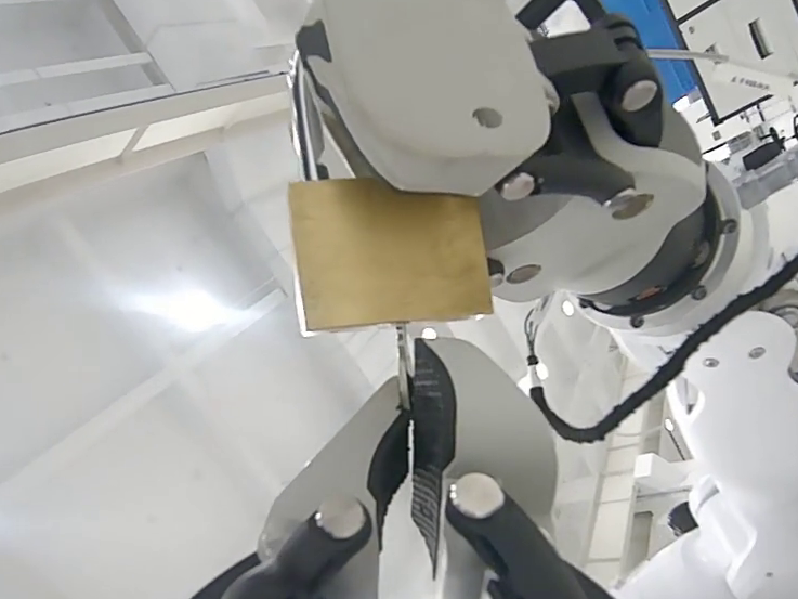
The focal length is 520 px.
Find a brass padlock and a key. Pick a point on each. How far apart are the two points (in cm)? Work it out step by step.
Brass padlock: pixel (391, 255), depth ~ 12.0 cm
Key: pixel (405, 369), depth ~ 14.0 cm
Gap in the image plane ~ 2.7 cm
Depth gap = 14.0 - 12.0 = 2.0 cm
Distance = sqrt(gap in the image plane**2 + depth gap**2) = sqrt(2.7**2 + 2.0**2) = 3.4 cm
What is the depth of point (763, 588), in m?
0.40
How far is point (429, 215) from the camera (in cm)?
12.1
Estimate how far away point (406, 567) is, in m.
3.72
